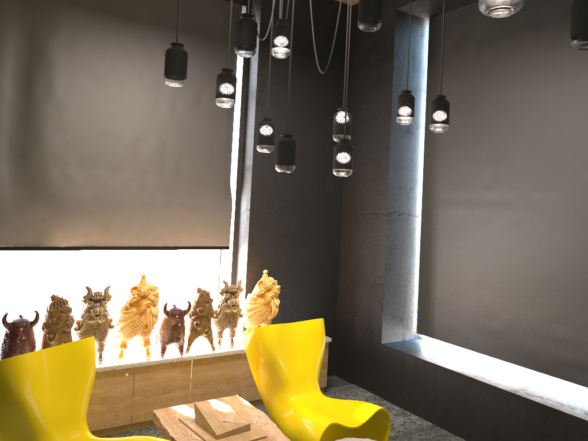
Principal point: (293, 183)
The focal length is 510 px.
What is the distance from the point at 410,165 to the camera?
4996 millimetres

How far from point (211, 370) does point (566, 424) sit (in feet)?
8.49

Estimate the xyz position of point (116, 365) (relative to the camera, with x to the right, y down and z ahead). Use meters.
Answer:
(-1.29, 1.32, 3.70)

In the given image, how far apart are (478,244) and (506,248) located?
271 millimetres

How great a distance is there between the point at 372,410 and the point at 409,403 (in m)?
1.23

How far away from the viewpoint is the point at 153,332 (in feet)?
14.9

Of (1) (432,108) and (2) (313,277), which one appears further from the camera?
(2) (313,277)

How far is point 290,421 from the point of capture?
3.44 metres

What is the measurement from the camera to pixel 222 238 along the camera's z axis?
16.0 ft

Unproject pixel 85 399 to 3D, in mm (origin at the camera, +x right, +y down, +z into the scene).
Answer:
(-1227, 1271, 2985)

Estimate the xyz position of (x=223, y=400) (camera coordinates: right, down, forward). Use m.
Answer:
(-0.51, 1.59, 3.72)

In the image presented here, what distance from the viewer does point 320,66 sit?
5256 millimetres

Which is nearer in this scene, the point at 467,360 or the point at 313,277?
the point at 467,360

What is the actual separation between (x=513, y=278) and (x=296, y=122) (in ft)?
7.98

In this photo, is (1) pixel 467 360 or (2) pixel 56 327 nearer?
(2) pixel 56 327

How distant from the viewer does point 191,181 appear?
4710mm

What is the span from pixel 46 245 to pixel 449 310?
3.52 m

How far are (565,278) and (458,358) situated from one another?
3.93ft

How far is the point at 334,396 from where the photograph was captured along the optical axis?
4710mm

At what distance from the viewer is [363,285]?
5.03m

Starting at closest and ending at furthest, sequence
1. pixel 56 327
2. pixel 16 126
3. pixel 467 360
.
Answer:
pixel 56 327 → pixel 16 126 → pixel 467 360

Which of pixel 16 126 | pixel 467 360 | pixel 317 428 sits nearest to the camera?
pixel 317 428

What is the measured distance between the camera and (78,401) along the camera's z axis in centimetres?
295
